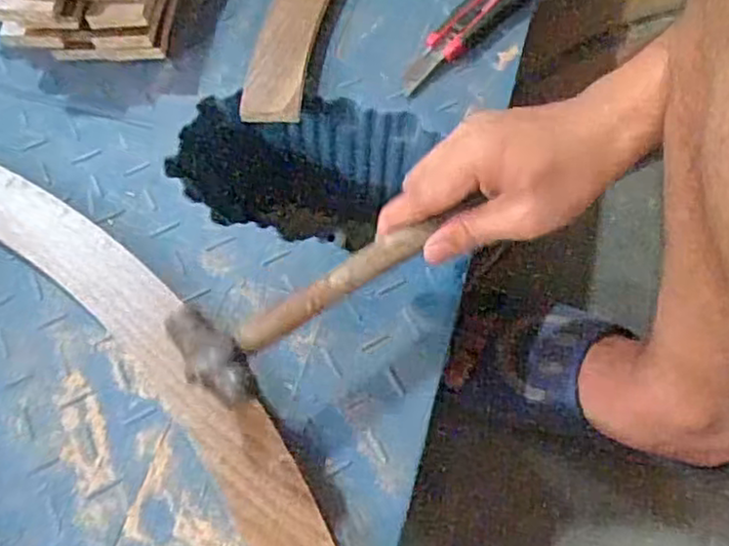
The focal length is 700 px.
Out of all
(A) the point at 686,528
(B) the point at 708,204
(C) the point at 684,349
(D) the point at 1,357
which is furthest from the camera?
(A) the point at 686,528

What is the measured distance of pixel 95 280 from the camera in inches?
19.87

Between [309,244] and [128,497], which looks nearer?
[128,497]

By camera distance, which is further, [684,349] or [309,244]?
[309,244]

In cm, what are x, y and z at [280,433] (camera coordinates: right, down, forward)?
(-5.0, 9.8, 45.2)

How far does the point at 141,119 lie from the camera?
577 millimetres

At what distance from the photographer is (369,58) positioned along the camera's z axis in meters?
0.602

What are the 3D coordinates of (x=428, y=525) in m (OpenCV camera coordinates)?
(0.053, 0.198, 0.573)

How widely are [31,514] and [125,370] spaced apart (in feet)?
0.308

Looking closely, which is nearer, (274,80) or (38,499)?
(38,499)

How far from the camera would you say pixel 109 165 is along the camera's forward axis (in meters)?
0.558

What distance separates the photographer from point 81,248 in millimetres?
511

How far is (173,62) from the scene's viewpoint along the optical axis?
1.951 feet

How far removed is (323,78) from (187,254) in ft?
0.625

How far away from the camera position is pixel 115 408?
0.472 meters

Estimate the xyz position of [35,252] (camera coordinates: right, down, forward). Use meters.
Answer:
(-0.230, -0.017, 0.518)

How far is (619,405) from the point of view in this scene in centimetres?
50.1

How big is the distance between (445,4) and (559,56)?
0.177 metres

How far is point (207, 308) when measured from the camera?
495 millimetres

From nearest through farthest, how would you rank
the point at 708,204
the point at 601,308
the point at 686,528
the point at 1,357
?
the point at 708,204, the point at 1,357, the point at 686,528, the point at 601,308

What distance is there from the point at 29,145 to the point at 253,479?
0.325 metres

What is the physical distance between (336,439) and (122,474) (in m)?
0.130

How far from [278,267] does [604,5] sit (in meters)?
0.560
